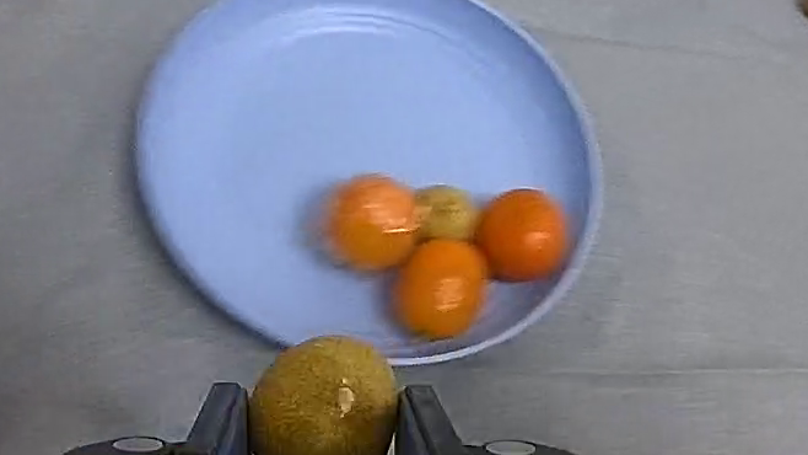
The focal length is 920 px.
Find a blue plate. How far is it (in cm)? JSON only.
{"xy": [308, 81], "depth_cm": 41.3}
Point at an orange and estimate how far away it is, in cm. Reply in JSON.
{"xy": [521, 231], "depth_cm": 36.2}
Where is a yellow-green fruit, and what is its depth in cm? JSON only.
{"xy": [323, 403], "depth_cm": 13.8}
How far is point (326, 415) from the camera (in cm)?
13.7
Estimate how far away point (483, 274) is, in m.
0.357
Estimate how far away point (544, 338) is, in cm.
36.9
